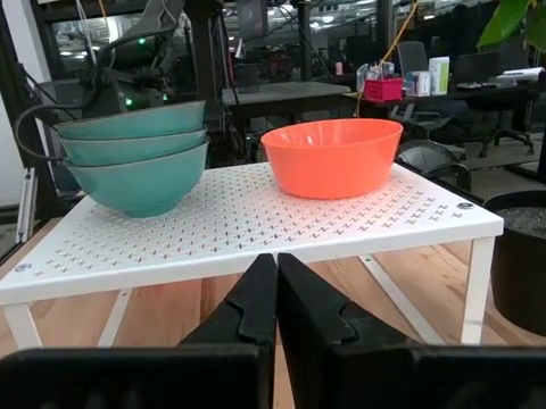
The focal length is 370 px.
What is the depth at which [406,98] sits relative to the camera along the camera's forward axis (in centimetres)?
258.6

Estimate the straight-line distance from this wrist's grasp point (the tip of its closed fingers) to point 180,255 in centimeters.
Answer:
14.1

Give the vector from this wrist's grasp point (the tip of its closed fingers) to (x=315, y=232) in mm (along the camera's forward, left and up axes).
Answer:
(144, -28, 0)

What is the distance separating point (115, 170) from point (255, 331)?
23.0 cm

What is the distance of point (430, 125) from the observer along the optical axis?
11.911 feet

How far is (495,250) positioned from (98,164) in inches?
13.59

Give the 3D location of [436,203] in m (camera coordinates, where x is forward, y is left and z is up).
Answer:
(0.284, -0.120, 0.000)

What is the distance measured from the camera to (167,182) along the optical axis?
0.929 feet

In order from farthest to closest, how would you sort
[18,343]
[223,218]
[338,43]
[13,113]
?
[338,43] → [13,113] → [223,218] → [18,343]

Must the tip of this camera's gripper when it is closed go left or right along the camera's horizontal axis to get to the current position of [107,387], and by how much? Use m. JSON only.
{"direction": "left", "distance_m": 0.017}

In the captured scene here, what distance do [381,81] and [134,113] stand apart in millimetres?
2615

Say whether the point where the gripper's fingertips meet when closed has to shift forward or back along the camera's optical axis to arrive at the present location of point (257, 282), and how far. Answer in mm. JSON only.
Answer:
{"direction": "back", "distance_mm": 27}

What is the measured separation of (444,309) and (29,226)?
2.313ft

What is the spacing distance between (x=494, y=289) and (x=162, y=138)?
0.34 meters

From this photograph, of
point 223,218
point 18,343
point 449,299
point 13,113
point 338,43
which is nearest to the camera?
point 18,343

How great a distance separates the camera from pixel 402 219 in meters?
0.26

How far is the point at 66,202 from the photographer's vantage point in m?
0.75

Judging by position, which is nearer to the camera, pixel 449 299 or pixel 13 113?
pixel 449 299

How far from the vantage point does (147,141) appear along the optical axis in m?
0.26

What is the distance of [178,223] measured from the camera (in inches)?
11.43

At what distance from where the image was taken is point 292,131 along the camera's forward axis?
0.37 meters

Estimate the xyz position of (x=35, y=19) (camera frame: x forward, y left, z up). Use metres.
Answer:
(3.626, 2.485, 1.940)

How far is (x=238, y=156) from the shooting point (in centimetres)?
75.6

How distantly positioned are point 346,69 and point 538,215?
3805 mm

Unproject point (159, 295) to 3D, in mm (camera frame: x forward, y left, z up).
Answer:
(446, 141, -113)

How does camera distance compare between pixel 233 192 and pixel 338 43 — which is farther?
pixel 338 43

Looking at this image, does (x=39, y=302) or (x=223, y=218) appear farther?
(x=39, y=302)
